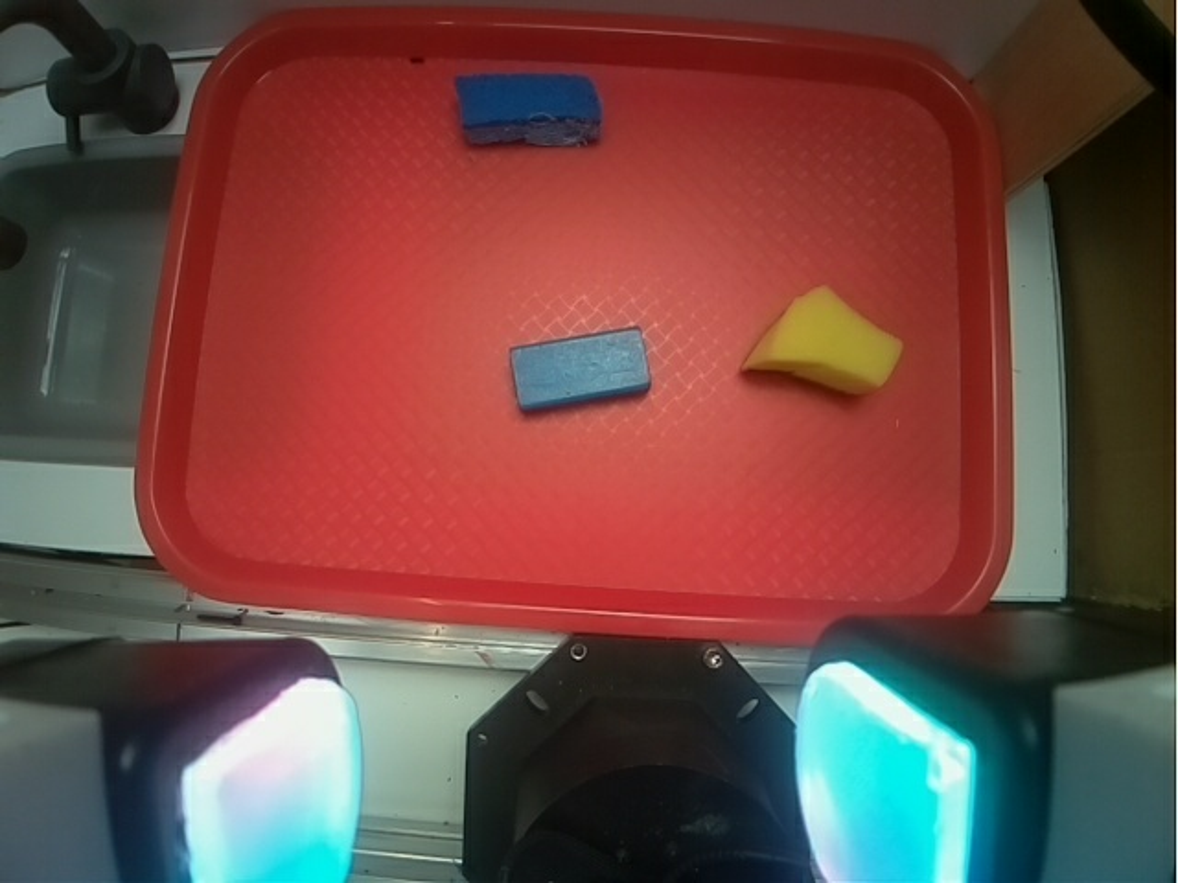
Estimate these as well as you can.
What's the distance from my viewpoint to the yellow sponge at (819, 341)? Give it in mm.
266 mm
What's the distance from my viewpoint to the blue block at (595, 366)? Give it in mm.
280 mm
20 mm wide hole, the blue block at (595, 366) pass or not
no
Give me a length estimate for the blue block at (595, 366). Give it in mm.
61 mm
